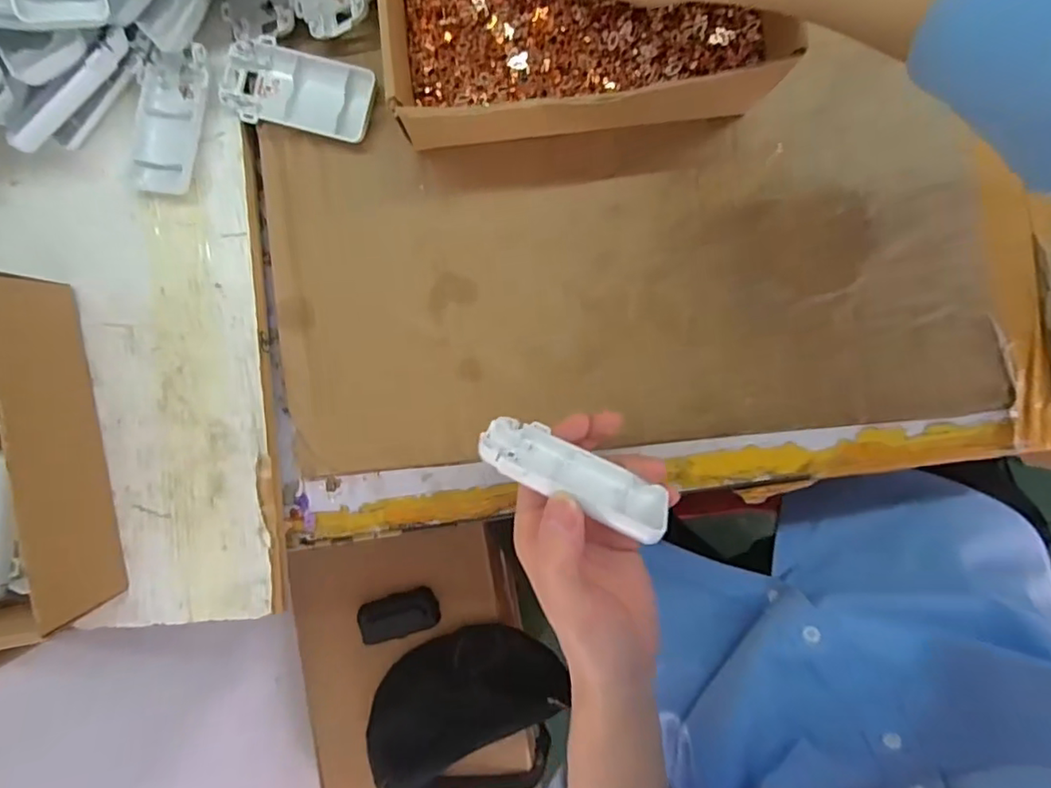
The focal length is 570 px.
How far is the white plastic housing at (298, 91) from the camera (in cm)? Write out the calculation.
Edge pixels: (222, 73), (373, 107)
Real size ≈ 10.0 cm
Size in pixels = sqrt((373 - 222)^2 + (107 - 73)^2) = 155 px
Depth = focal length * real size / size in pixels = 570 * 10.0 / 155 = 36.8 cm
